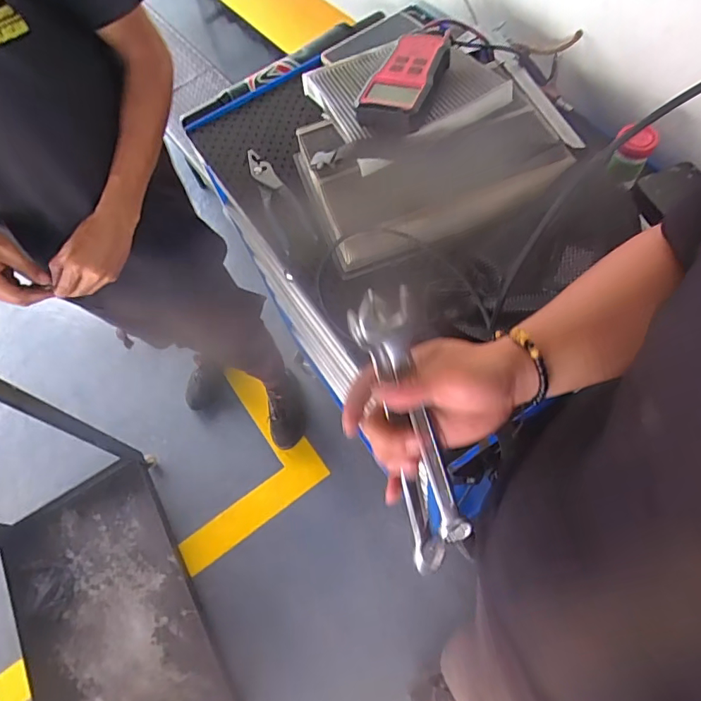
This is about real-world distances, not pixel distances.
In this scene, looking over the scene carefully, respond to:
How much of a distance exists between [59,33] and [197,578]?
1266 mm

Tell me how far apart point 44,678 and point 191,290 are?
1092 mm

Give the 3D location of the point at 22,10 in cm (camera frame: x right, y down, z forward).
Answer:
(-36.2, -37.6, 53.8)

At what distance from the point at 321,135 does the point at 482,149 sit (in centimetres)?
21.7

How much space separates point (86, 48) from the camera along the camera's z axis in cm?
59.8

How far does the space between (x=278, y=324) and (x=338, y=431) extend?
386mm

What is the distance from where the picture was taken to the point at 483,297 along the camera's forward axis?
1.769ft

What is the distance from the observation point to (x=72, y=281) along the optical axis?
651 mm

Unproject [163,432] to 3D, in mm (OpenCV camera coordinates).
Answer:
(-587, 258, 1533)

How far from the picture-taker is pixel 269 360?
1.457 metres

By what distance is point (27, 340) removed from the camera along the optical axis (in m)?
1.815

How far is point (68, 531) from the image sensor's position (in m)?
1.423

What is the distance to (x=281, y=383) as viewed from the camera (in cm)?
149.0

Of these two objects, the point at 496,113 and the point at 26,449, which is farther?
the point at 26,449

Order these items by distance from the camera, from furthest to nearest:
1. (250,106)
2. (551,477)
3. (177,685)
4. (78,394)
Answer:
1. (78,394)
2. (177,685)
3. (250,106)
4. (551,477)

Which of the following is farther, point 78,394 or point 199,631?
point 78,394

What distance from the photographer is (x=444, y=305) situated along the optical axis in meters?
0.556

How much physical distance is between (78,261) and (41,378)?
4.522 ft

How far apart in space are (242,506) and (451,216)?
3.726 feet

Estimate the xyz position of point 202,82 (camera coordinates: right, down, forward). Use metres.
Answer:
(-0.495, -0.897, 1.635)

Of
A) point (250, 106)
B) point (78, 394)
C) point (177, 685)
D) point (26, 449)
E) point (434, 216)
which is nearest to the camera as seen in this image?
point (434, 216)

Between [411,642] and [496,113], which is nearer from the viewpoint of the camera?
[496,113]

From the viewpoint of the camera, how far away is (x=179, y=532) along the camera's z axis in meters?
1.405
